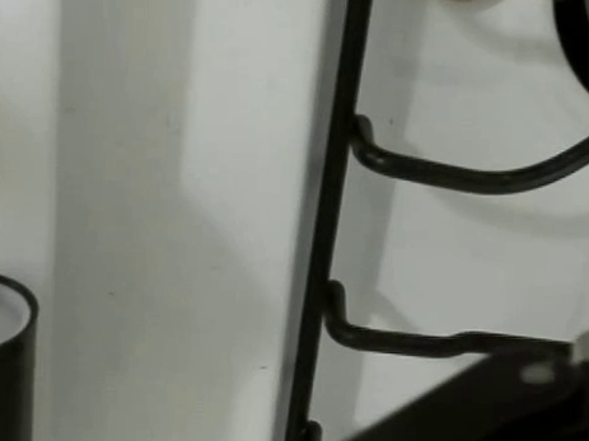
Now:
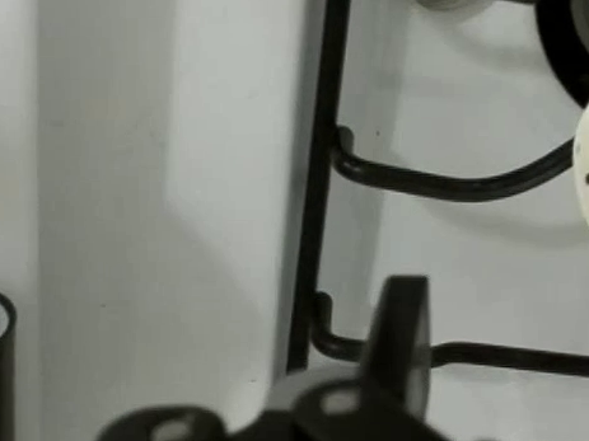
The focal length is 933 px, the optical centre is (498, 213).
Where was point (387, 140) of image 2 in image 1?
[401, 128]
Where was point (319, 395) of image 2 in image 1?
on the gripper
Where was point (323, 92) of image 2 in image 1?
[343, 82]
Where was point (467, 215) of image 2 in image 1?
[482, 205]
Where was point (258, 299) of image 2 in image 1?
[270, 288]
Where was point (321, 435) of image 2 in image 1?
on the gripper
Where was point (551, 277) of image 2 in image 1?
[558, 267]
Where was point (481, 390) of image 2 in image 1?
hidden
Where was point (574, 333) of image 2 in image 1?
[579, 322]
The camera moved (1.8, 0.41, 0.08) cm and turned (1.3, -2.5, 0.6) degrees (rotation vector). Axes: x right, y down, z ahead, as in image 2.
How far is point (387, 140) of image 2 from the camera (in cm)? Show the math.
Same point in image 1: (401, 128)
Lens distortion: small
Without the rotation = (401, 128) rotated by (-1.3, 2.5, -0.6) degrees = (441, 150)
Parallax in x = 441 - 387 = 54 px
Pixels from centre = 441 - 498 = -57 px
Depth = (focal length * move right - pixels from centre * move ahead) / parallax = (933 * 1.8 - (-57) * 0.08) / 54 = (1679.4 - (-4.56)) / 54 = 1683.96 / 54 = 31.2 cm
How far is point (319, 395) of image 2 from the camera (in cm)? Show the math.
Same point in image 1: it moves with the camera, so can't triangulate
Depth by eye ≈ 11.5 cm
